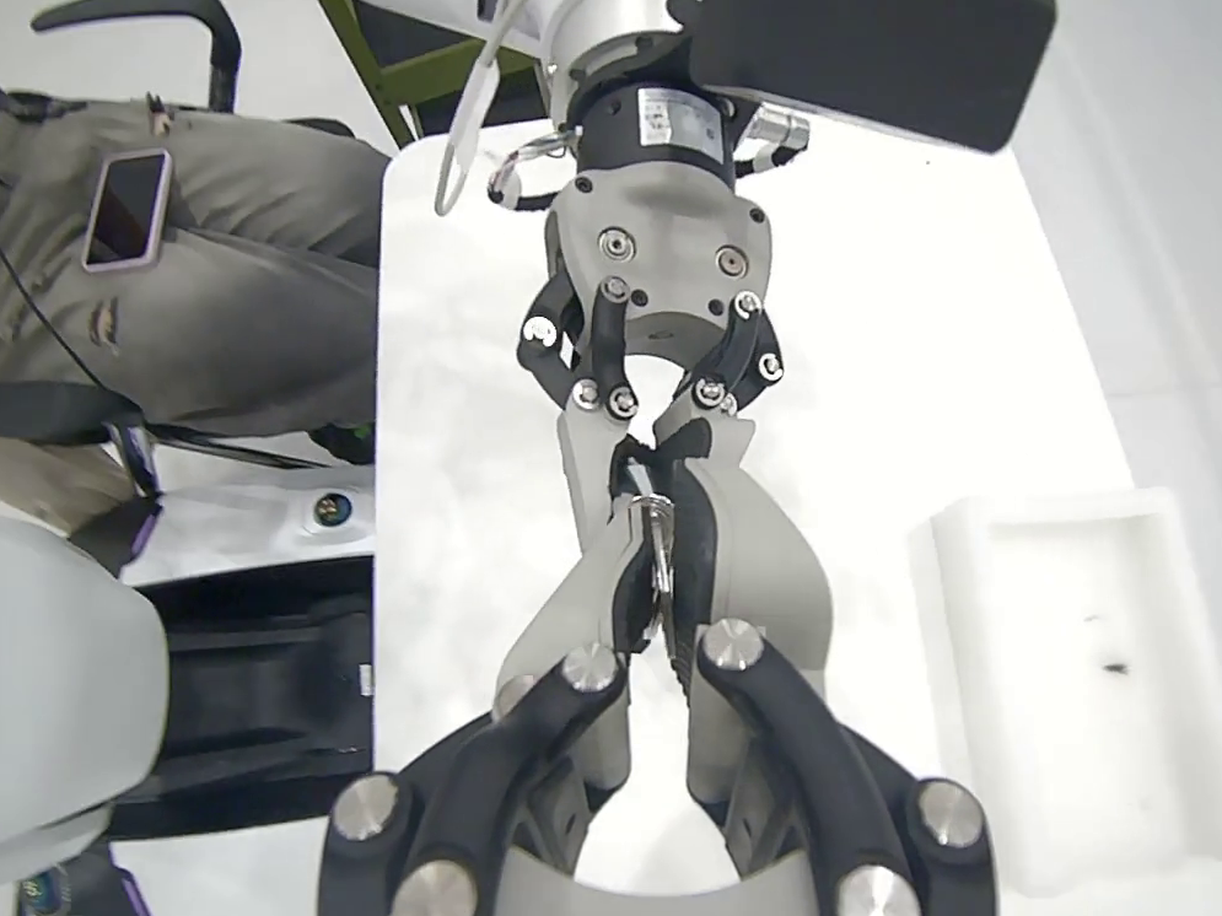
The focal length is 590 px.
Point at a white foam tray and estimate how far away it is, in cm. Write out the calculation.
Location: (1074, 664)
Edge pixels: (1052, 499), (1110, 876)
Apparent size = √((1110 - 1052)² + (876 - 499)²) = 381 px
Real size ≈ 25.9 cm
Depth = focal length · real size / apparent size = 590 · 25.9 / 381 = 40.1 cm
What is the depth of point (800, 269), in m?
0.506
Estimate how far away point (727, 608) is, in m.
0.096
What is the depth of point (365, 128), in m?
1.361
